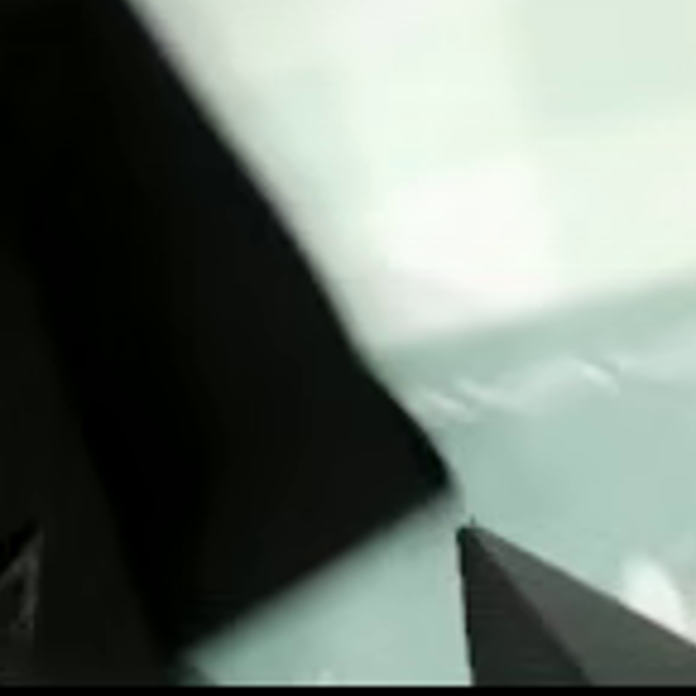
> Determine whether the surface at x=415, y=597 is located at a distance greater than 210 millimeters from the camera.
yes
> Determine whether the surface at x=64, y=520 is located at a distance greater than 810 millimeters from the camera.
no
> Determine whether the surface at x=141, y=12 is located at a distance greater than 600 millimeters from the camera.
no
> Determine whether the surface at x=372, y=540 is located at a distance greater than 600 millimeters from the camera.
no
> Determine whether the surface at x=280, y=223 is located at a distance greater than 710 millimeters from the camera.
no
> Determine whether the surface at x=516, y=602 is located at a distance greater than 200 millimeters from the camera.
no
